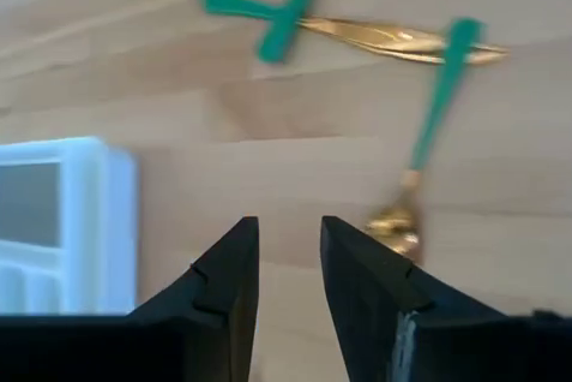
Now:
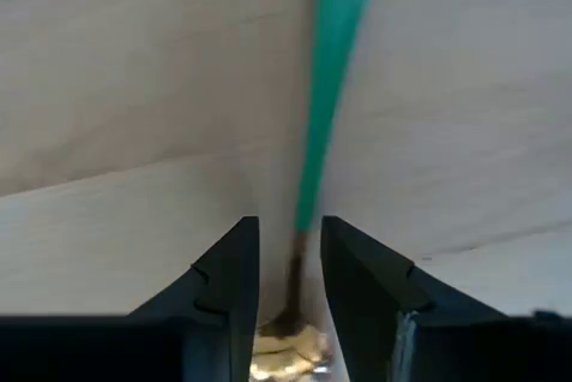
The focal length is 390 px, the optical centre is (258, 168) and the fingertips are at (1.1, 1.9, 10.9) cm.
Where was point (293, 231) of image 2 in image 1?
[409, 169]
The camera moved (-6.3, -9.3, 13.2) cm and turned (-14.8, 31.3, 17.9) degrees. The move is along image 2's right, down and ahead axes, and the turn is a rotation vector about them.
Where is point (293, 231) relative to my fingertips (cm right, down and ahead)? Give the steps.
Match in image 1: (409, 169)
Lens distortion: small
Corrected for the turn = (409, 169) rotated by (14.8, -31.3, -17.9) degrees = (169, 55)
Parallax in y = 55 - 231 = -176 px
Pixels from centre = 55 - 168 = -113 px
Depth = (focal length * move down - pixels from centre * move ahead) / parallax = (390 * (-9.3) - (-113) * 13.2) / (-176) = (-3627 - (-1491.6)) / (-176) = -2135.4 / (-176) = 12.1 cm
Right of the camera = (x - centre x) * depth / focal length = (293 - 258) * 12.1 / 390 = 1.1 cm
Down from the camera = (y - centre y) * depth / focal length = (231 - 168) * 12.1 / 390 = 2.0 cm
Offset = (right, down, depth) - fingertips = (1.1, 2.0, 12.1) - (1.1, 1.9, 10.9) = (0.0, 0.1, 1.2) cm
Between the fingers? maybe
